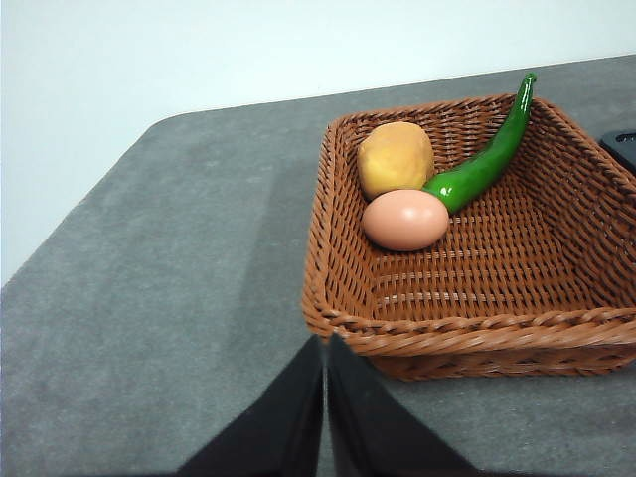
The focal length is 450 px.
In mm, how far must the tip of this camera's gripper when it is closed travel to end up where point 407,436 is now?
50

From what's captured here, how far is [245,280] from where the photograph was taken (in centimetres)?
33.9

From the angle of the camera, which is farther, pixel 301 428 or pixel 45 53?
pixel 45 53

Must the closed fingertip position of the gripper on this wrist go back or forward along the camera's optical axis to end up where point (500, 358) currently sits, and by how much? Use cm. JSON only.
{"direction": "forward", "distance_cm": 9.6}

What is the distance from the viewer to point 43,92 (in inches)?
26.98

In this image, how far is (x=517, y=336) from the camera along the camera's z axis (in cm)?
18.7

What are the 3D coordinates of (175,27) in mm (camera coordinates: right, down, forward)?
(-212, -299, 640)

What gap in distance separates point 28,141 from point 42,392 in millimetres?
597

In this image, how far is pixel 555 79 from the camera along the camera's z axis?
62.0 centimetres

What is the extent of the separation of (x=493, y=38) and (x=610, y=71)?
16.5cm

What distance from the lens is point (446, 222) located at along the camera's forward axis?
1.018 feet

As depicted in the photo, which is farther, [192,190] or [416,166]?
[192,190]

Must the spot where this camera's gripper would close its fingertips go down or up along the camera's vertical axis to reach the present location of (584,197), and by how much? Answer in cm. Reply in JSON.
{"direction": "up", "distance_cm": 5.7}

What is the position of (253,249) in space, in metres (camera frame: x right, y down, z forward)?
(-0.059, 0.009, 0.372)

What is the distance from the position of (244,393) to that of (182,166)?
354 mm

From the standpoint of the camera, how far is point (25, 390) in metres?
0.277

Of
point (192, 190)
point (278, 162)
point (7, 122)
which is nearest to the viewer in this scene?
point (192, 190)

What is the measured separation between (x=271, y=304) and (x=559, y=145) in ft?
0.799

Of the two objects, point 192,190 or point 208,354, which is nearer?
point 208,354

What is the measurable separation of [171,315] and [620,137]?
449mm

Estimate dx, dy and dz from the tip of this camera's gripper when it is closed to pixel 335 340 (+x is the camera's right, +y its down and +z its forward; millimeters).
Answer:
(2, -3, -7)

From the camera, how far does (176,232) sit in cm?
41.2

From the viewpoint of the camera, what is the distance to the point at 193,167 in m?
0.530

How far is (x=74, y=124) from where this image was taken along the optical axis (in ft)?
2.344

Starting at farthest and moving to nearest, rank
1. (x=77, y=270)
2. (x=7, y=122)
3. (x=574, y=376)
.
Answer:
1. (x=7, y=122)
2. (x=77, y=270)
3. (x=574, y=376)

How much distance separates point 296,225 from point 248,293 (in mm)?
92

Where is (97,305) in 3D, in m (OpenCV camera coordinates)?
(-0.169, 0.049, 0.337)
